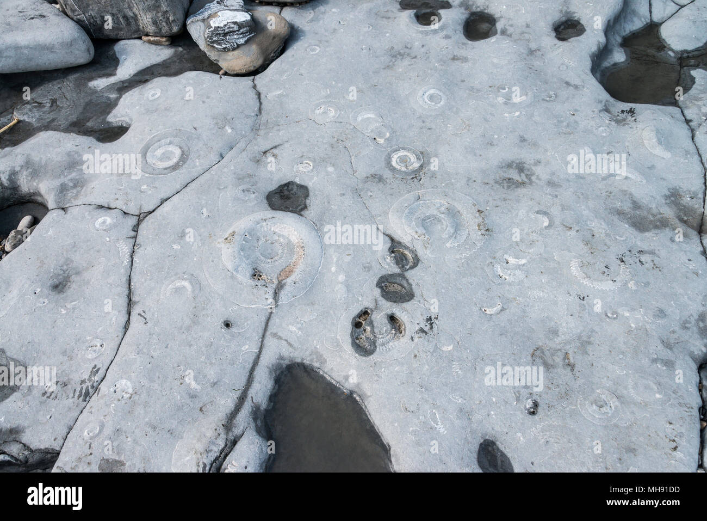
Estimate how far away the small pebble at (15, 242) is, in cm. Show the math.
Opposite edges: (4, 250), (23, 231)
Real size ≈ 21.4 cm
Size in pixels = √((23 − 4)² + (250 − 231)²) = 27 px
Focal length ≈ 470 px
Depth = focal length × real size / size in pixels = 470 × 21.4 / 27 = 372.5 cm
